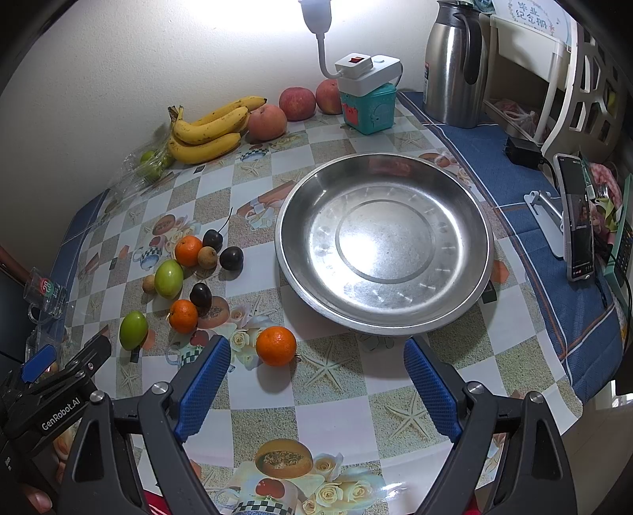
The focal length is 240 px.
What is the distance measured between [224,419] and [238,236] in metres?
0.220

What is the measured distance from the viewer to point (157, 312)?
0.892 feet

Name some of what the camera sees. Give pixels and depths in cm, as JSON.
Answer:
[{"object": "lone tangerine", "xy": [276, 346], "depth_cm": 19.8}, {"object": "steel dish", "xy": [480, 221], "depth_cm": 21.9}, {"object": "checked tablecloth", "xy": [328, 419], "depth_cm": 18.8}]

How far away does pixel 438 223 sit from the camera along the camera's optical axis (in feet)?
0.856

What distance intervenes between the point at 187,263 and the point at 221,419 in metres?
0.189

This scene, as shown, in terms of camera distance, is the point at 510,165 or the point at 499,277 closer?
the point at 499,277

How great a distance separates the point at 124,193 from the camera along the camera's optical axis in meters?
0.444

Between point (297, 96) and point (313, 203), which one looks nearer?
point (313, 203)

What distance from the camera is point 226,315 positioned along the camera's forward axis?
0.832 ft

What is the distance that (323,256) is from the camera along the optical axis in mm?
265

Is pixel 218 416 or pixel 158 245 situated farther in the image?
pixel 158 245

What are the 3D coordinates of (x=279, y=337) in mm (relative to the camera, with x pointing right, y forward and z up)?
(-30, 202, -56)

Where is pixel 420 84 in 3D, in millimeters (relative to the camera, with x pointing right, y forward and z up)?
(265, 431, 471)

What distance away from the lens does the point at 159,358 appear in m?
0.239

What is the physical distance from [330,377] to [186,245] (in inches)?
8.88

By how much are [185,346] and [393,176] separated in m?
0.334

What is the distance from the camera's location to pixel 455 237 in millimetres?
247

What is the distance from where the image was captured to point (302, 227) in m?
0.278
